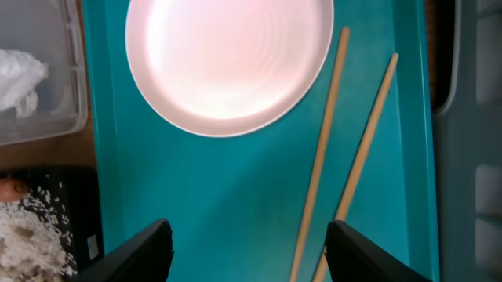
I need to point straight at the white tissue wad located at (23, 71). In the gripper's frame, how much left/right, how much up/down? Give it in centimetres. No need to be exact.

24 cm to the left, 3 cm up

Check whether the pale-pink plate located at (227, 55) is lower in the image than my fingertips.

no

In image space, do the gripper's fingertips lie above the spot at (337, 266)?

yes

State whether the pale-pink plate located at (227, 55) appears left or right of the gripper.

left

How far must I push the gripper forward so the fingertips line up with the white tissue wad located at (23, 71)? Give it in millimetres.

about 198 mm

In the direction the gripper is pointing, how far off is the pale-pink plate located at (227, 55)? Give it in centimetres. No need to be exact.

about 17 cm

